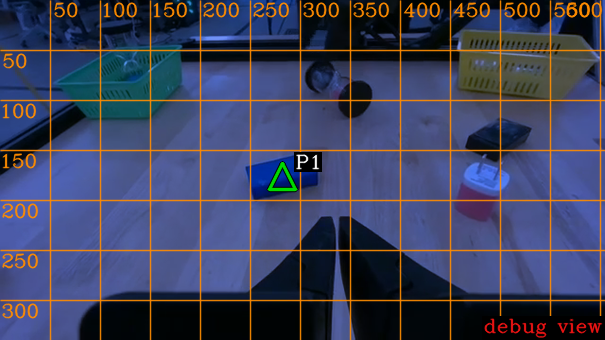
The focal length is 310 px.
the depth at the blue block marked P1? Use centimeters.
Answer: 27.6cm
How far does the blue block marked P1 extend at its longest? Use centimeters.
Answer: 6.2cm
